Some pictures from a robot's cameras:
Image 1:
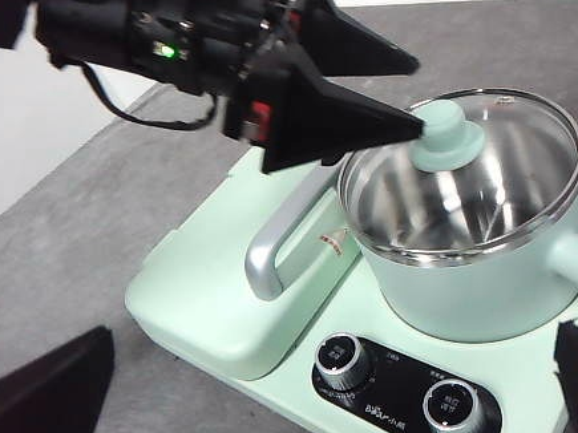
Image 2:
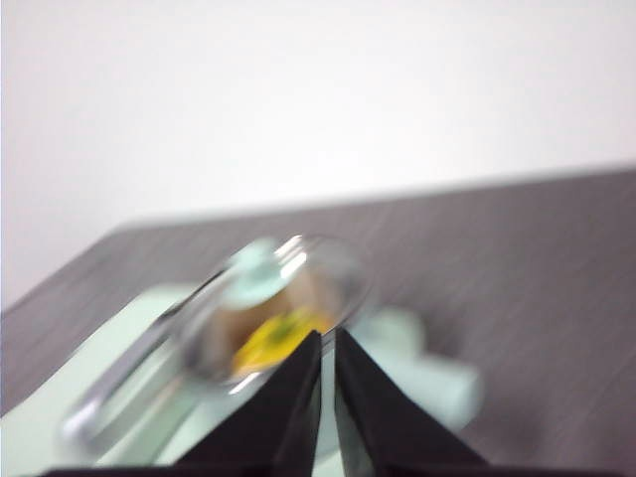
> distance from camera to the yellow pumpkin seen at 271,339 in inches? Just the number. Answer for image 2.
14.4
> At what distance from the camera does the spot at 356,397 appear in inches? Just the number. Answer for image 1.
15.5
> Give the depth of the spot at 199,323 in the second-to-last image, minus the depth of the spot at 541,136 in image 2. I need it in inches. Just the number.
-7.8
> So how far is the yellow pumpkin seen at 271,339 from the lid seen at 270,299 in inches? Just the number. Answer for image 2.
2.2
